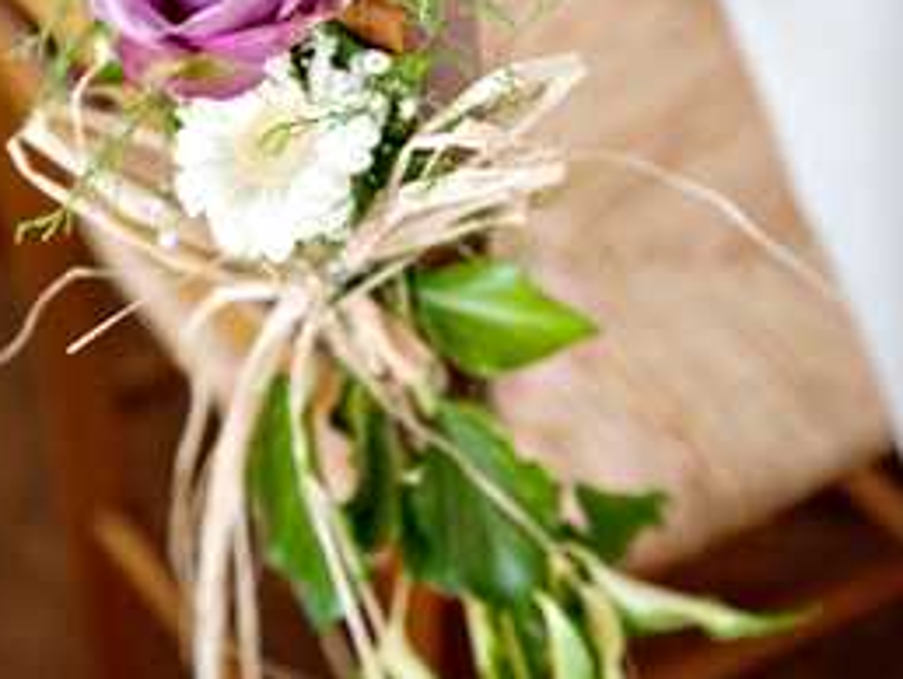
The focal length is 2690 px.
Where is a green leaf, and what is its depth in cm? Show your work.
Position in the image: (288, 505)
Opposite edges: (271, 386), (316, 628)
Apparent size = sqrt((316 - 271)**2 + (628 - 386)**2) = 246 px
Actual size ~ 6.1 cm
Distance = focal length * actual size / apparent size = 2690 * 6.1 / 246 = 66.7 cm
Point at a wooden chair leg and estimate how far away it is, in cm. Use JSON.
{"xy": [82, 484], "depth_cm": 94.3}
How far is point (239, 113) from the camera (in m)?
0.55
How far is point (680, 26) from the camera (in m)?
0.90
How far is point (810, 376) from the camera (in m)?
0.80
